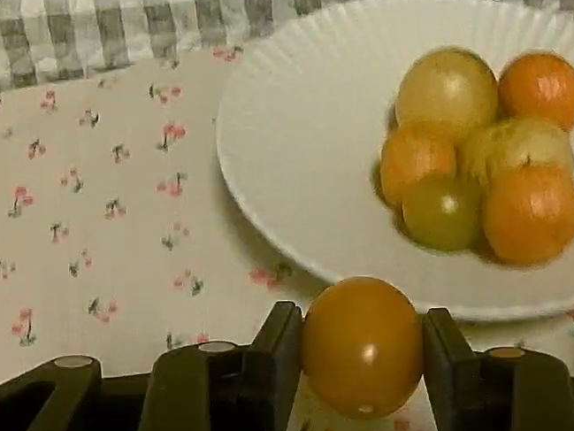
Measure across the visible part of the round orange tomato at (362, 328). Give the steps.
Real size ≈ 3.3 cm
Edge pixels: (362, 277), (362, 419)
Apparent size = 419 - 277 = 142 px
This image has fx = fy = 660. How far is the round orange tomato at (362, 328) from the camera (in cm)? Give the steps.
Distance = focal length × real size / apparent size = 660 × 3.3 / 142 = 15.3 cm
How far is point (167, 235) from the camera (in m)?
0.292
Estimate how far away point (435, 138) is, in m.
0.276
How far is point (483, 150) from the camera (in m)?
0.270
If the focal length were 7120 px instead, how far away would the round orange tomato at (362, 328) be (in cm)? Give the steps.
Distance = focal length × real size / apparent size = 7120 × 3.3 / 142 = 165.5 cm
